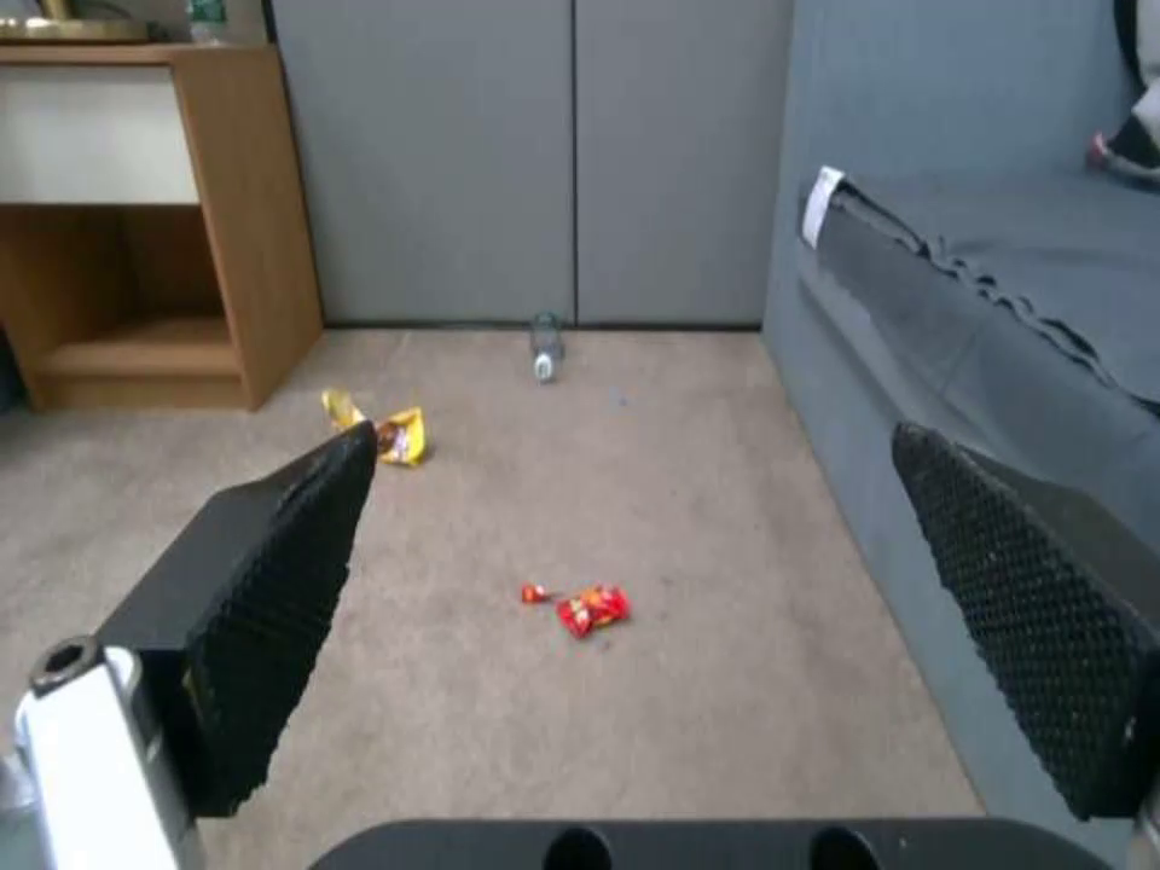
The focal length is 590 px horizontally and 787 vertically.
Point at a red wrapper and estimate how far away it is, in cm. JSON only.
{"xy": [598, 605], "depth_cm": 68.9}
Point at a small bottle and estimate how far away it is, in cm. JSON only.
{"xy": [545, 328], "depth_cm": 129.8}
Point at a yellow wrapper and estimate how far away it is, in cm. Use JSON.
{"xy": [400, 433], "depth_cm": 95.6}
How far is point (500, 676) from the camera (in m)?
0.626
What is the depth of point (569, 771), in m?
0.544
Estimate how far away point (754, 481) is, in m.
0.901
